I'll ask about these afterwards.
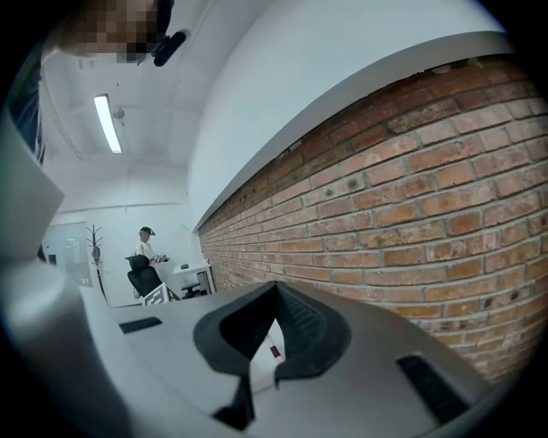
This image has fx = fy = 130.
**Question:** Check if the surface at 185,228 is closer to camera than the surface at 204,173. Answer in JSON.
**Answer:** {"value": false}

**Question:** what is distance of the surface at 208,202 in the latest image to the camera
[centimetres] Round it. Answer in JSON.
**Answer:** {"value_cm": 110}

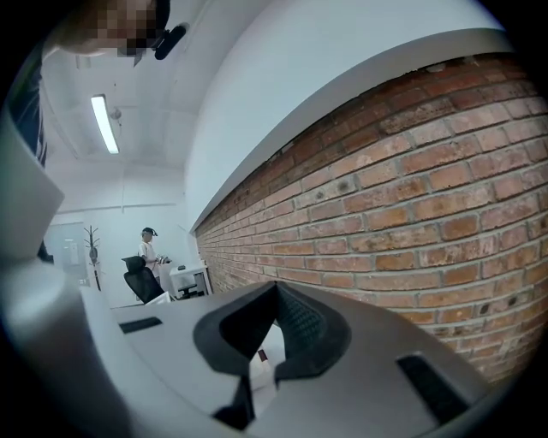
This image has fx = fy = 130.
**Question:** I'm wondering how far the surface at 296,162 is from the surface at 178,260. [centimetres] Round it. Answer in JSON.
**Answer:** {"value_cm": 318}

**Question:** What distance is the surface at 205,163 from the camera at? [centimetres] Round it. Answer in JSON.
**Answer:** {"value_cm": 105}

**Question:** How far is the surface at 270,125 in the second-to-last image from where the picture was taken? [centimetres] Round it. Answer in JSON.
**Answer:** {"value_cm": 42}

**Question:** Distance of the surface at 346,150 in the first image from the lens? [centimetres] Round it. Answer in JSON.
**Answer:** {"value_cm": 36}

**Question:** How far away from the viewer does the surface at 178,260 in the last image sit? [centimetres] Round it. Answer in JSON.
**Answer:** {"value_cm": 241}

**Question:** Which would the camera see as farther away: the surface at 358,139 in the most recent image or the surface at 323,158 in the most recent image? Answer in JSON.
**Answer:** {"value": "surface at 323,158 in the most recent image"}

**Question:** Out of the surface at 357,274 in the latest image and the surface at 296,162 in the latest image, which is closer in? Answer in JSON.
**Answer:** {"value": "surface at 357,274 in the latest image"}

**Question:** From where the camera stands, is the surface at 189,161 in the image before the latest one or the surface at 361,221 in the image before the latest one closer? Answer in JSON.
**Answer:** {"value": "surface at 361,221 in the image before the latest one"}

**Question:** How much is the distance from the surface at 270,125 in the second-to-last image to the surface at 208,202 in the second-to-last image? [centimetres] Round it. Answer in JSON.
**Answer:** {"value_cm": 93}

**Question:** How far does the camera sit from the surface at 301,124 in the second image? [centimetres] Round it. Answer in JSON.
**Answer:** {"value_cm": 37}

